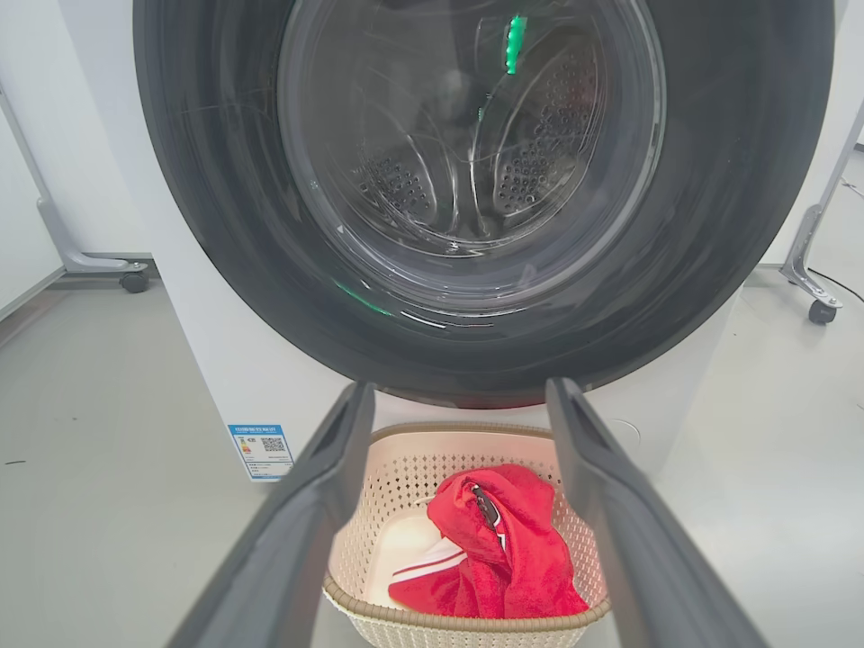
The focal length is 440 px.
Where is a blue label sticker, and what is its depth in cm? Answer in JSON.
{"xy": [259, 439], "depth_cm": 54.1}
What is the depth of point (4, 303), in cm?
84.9
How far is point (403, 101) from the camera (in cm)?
38.6
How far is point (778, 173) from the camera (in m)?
0.29
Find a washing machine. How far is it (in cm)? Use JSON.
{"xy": [463, 190], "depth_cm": 42.9}
